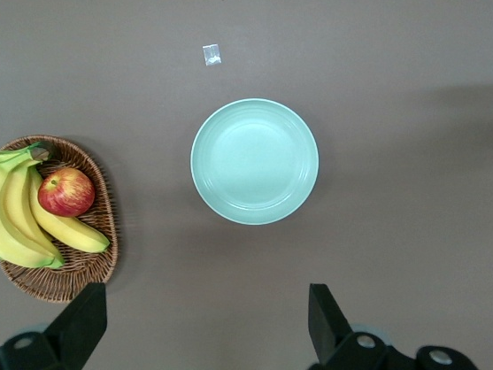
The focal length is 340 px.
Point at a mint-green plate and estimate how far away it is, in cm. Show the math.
Location: (254, 159)
Endpoints: (209, 116), (298, 205)
Size in pixels = √((298 − 209)² + (205 − 116)²) = 126 px
True size ≈ 19.5 cm
Depth = focal length × true size ÷ size in pixels = 340 × 19.5 ÷ 126 = 52.6 cm
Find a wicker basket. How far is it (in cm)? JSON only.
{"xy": [49, 285], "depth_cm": 57.7}
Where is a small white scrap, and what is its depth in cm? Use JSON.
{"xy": [212, 57], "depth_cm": 53.3}
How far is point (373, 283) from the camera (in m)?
0.576
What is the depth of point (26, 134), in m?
0.561
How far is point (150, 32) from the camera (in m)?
0.531
